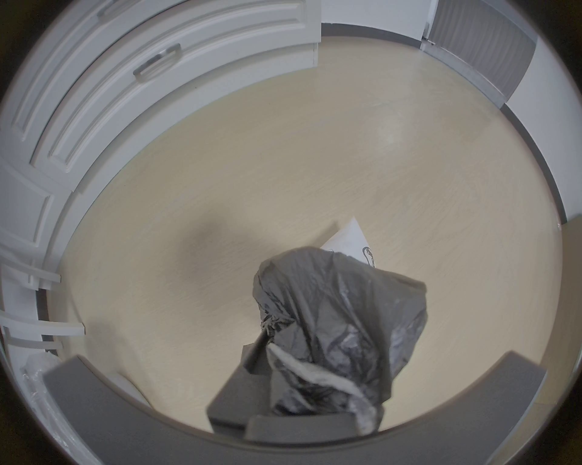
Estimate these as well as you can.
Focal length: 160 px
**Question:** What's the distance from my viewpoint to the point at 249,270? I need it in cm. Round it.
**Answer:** 18 centimetres

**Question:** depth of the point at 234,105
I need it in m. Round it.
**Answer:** 0.29 metres

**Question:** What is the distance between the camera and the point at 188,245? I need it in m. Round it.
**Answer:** 0.20 metres

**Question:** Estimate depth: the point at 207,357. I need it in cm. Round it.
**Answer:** 15 centimetres

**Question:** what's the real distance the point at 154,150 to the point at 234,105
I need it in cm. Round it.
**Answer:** 22 centimetres

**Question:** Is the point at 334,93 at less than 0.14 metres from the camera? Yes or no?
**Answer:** no

